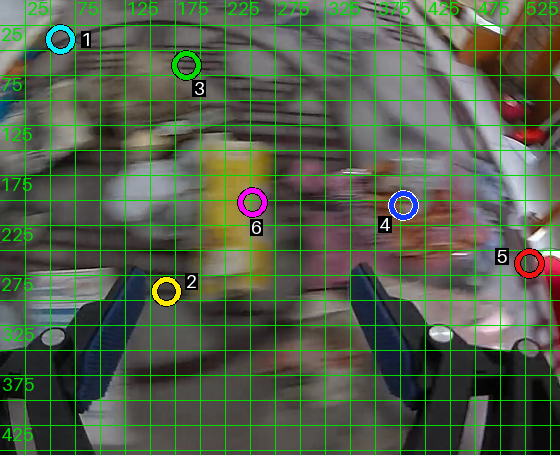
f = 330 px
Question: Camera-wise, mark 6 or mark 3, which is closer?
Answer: mark 6

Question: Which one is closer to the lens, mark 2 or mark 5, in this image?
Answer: mark 2

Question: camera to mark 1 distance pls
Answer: 319 millimetres

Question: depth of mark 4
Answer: 226 millimetres

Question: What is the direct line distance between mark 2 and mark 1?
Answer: 375 millimetres

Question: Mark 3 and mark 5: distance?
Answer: 462 millimetres

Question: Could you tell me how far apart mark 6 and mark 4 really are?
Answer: 108 millimetres

